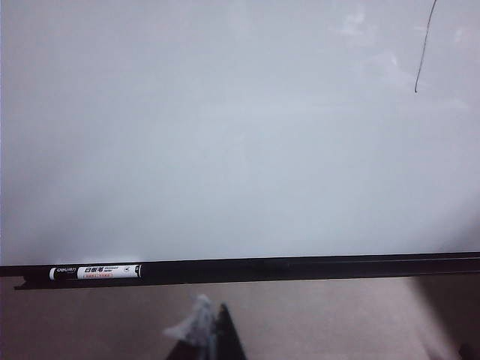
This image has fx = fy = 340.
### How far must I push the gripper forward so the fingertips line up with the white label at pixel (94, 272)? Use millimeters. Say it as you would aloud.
two hundred forty-eight millimetres

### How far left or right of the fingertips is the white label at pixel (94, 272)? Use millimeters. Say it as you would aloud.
one hundred eighty-one millimetres left

